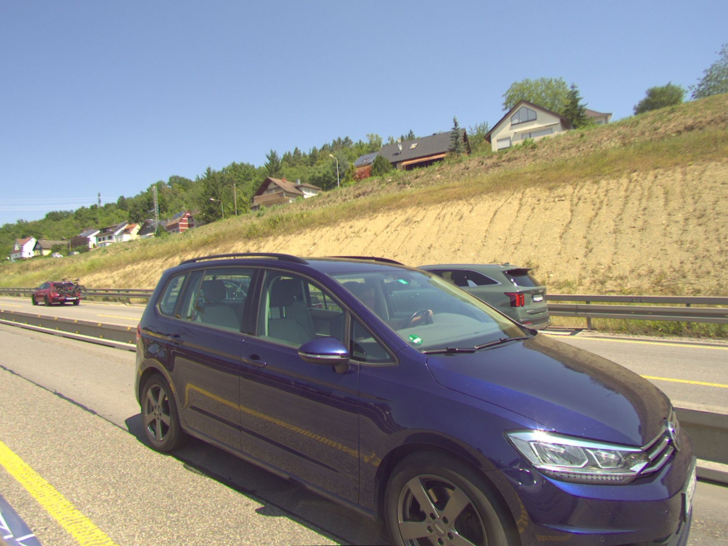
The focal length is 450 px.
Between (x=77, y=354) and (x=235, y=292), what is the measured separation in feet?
25.4

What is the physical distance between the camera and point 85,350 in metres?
9.63

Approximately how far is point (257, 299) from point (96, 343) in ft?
29.4

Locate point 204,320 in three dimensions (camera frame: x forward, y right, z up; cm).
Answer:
(496, -176, -51)

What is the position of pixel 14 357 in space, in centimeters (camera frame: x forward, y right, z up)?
(863, -680, -160)

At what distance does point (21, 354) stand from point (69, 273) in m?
51.4

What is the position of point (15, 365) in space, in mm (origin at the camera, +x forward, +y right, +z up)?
(7824, -6155, -1582)

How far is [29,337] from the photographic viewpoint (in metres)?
12.0

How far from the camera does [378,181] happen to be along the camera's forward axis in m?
47.1

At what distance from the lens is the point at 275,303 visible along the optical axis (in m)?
4.46

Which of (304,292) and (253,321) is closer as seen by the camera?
(304,292)

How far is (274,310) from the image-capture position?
457 cm

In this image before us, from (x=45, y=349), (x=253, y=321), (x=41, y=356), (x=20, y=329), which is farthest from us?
(x=20, y=329)

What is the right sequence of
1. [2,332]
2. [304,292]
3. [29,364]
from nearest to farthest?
[304,292], [29,364], [2,332]

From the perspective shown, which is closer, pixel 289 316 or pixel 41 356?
pixel 289 316

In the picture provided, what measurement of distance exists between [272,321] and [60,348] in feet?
23.9

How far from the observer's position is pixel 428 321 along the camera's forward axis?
393 centimetres

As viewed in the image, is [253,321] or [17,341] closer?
[253,321]

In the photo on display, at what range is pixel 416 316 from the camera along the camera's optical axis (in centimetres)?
400

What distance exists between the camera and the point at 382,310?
404 centimetres

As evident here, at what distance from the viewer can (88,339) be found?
1058 centimetres

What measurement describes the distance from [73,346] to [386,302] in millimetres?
9171

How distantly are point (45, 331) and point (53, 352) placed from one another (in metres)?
4.16
